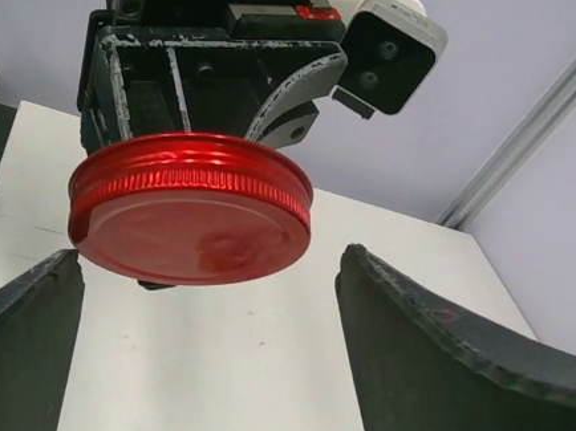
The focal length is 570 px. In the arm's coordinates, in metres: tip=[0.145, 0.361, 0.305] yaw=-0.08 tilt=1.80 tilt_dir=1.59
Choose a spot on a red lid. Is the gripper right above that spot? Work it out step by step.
Red lid: pixel (189, 199)
Going straight down, the gripper lands: below the picture
Offset right in the picture ≈ -0.016 m
Offset up in the picture ≈ -0.013 m, ignoring height (the point only appears above the landing spot because of the viewpoint)
Picture right, in the arm's axes = (cos(yaw), sin(yaw)) = (cos(-0.08), sin(-0.08)) = (0.997, -0.080)
Picture up, in the arm's axes = (-sin(yaw), cos(yaw)) = (0.080, 0.997)
Move = offset right * picture right + offset up * picture up = -0.016 * (0.997, -0.080) + (-0.013) * (0.080, 0.997) = (-0.017, -0.012) m
Target = tip + move = (0.145, 0.361) + (-0.017, -0.012) = (0.128, 0.349) m
Distance to move = sqrt((-0.017)^2 + (-0.012)^2) = 0.021 m
Lined up (within 0.02 m)? 0.021 >= 0.02, so no
